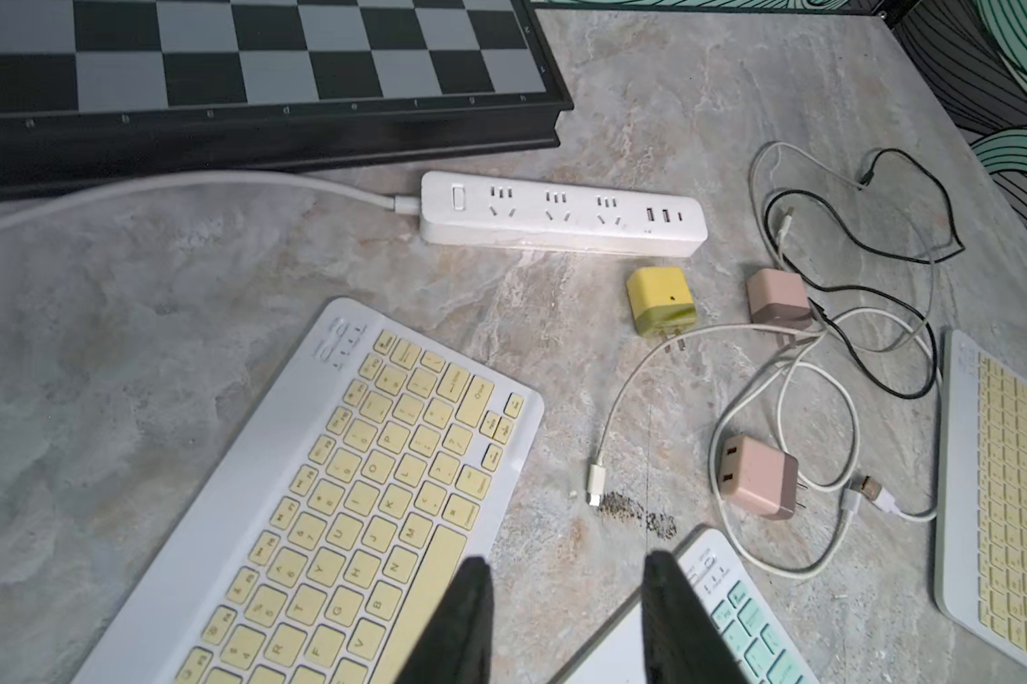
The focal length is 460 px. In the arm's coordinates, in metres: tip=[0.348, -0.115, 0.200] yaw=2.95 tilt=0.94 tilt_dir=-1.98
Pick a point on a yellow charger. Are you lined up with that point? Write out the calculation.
Yellow charger: at (662, 301)
Spot straight below the gripper: (473, 558)
Error right in the image ≈ 0.122 m
Error up in the image ≈ 0.158 m
Image right, in the arm's axes = (cos(yaw), sin(yaw)) = (cos(2.95), sin(2.95)) = (-0.982, 0.190)
Image up, in the arm's axes = (-sin(yaw), cos(yaw)) = (-0.190, -0.982)
Move = error right × image right + error up × image up = 0.122 × (-0.982, 0.190) + 0.158 × (-0.190, -0.982) = (-0.150, -0.132) m
New position = tip + move = (0.348, -0.115) + (-0.150, -0.132) = (0.198, -0.247) m
Length of the move = √((-0.150)² + (-0.132)²) = 0.200 m
Lined up (within 0.02 m)? 0.200 ≥ 0.02, so no
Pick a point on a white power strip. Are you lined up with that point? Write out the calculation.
White power strip: at (476, 210)
Spot straight below the gripper: (473, 558)
Error right in the image ≈ -0.017 m
Error up in the image ≈ 0.205 m
Image right, in the arm's axes = (cos(yaw), sin(yaw)) = (cos(2.95), sin(2.95)) = (-0.982, 0.190)
Image up, in the arm's axes = (-sin(yaw), cos(yaw)) = (-0.190, -0.982)
Move = error right × image right + error up × image up = -0.017 × (-0.982, 0.190) + 0.205 × (-0.190, -0.982) = (-0.022, -0.205) m
New position = tip + move = (0.348, -0.115) + (-0.022, -0.205) = (0.326, -0.320) m
Length of the move = √((-0.022)² + (-0.205)²) = 0.206 m
Lined up (within 0.02 m)? 0.206 ≥ 0.02, so no
